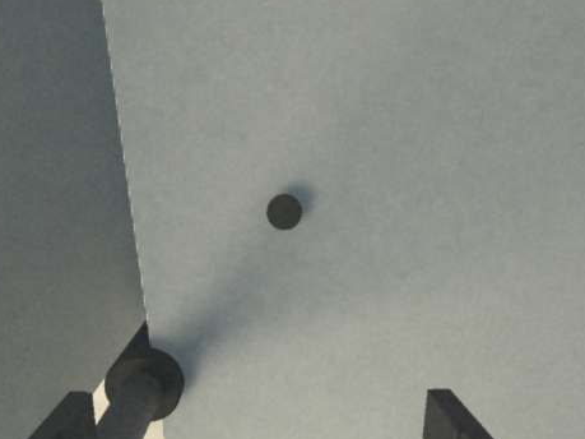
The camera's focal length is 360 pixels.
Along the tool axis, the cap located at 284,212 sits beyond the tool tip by 278 millimetres.
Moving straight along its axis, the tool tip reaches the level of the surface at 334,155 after 287 millimetres.
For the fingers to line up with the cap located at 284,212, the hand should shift 25 millimetres to the right.
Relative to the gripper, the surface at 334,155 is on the right.
